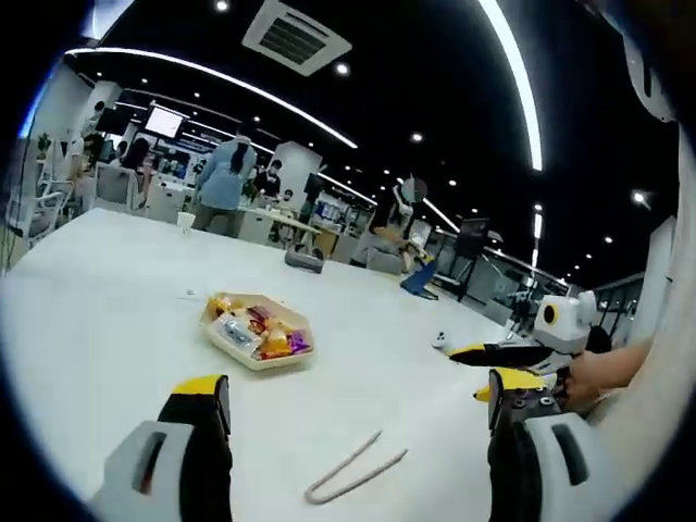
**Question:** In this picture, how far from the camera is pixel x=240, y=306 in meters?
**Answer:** ~0.41 meters.

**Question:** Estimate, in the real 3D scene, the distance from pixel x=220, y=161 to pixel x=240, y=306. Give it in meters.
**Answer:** ~1.83 meters.

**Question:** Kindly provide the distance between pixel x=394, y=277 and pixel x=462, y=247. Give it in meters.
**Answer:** ~0.92 meters.

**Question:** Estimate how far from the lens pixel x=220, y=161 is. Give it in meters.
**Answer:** ~1.60 meters.

